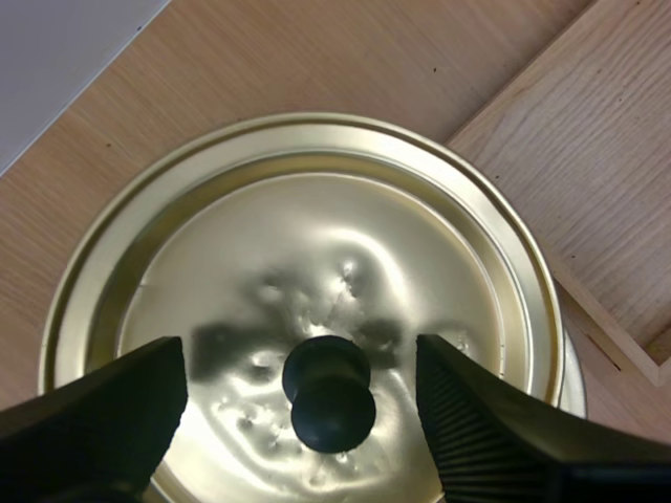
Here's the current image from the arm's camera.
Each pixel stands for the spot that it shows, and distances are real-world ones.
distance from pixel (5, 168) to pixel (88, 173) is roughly 41 millimetres
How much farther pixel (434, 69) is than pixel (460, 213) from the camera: 75 millimetres.
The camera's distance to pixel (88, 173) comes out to 208 millimetres.
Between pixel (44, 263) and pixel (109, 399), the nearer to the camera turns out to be pixel (109, 399).
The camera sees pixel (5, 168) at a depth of 206 millimetres.
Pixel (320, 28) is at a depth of 207 millimetres.
